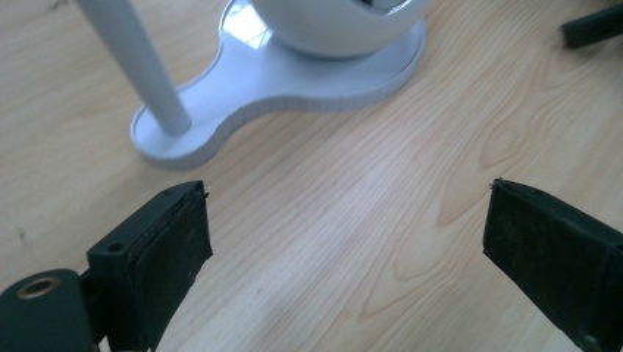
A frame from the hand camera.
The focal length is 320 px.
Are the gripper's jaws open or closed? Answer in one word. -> Open
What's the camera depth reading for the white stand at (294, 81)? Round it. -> 9 inches
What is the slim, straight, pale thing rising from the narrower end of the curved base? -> It is an upright post.
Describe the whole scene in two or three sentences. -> Two black gripper jaws sit over a light wood-grain surface with nothing between them. Beyond them is a smooth white base with a curved outline, carrying an upright post and a rounded white object. Part of a dark object shows at the upper right edge.
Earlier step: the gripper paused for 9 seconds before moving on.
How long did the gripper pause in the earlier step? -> It paused for 9 seconds.
